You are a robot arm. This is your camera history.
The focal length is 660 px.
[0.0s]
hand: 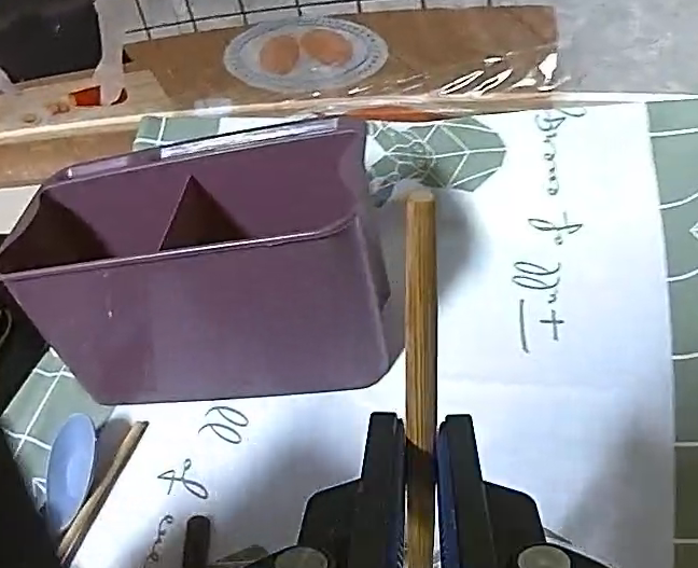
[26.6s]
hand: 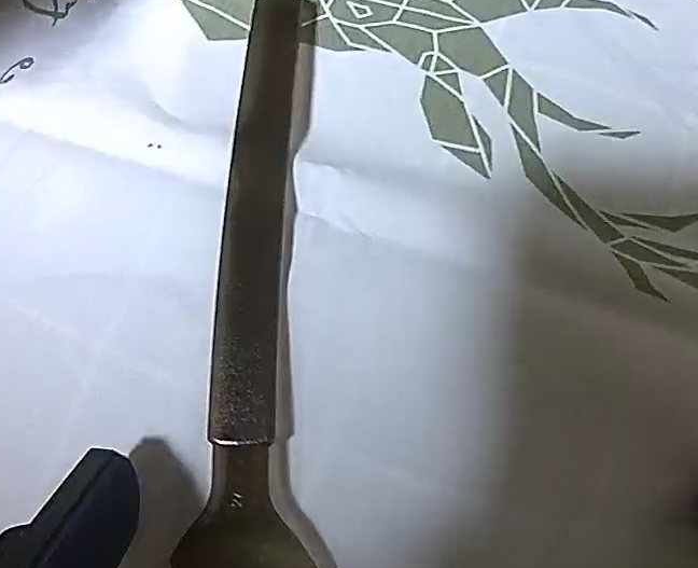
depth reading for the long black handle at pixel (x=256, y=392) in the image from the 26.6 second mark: 0.118 metres
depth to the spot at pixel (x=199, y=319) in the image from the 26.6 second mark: 0.127 metres
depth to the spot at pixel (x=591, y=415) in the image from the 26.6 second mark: 0.113 metres
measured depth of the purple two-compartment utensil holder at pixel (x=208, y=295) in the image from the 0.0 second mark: 0.291 metres
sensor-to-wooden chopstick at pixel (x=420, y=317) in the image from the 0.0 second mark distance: 0.120 metres
